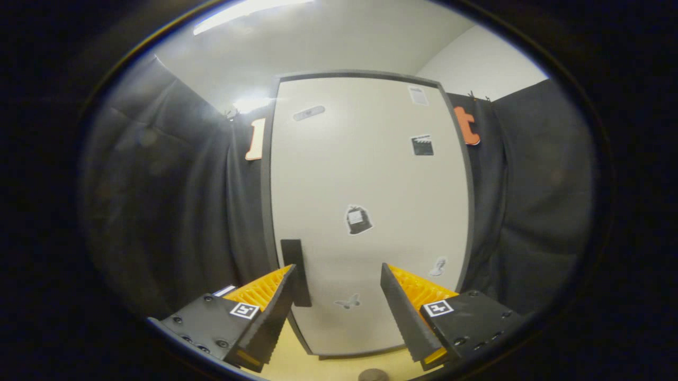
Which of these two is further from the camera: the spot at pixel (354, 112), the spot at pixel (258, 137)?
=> the spot at pixel (258, 137)
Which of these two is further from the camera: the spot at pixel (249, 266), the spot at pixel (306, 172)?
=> the spot at pixel (249, 266)
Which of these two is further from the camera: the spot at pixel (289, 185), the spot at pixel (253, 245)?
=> the spot at pixel (253, 245)
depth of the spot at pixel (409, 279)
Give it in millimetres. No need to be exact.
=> around 119 millimeters
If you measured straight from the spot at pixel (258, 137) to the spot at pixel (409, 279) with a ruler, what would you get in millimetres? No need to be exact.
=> around 893 millimeters
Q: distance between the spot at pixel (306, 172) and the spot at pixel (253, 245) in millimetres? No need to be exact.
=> around 634 millimeters
